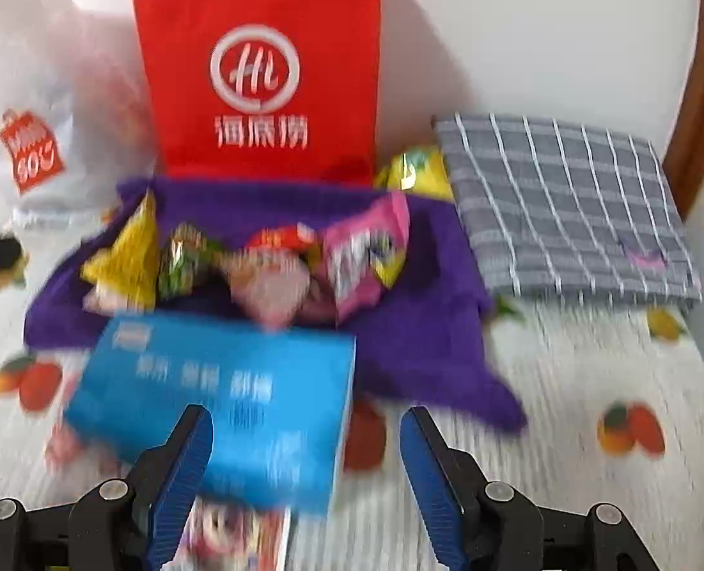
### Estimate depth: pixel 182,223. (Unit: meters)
0.379 meters

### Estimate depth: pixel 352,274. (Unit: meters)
0.285 meters

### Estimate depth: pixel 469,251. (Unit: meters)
0.324 meters

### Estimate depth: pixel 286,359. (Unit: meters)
0.201 meters

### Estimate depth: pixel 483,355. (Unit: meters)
0.240 meters

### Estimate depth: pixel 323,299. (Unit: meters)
0.282 meters

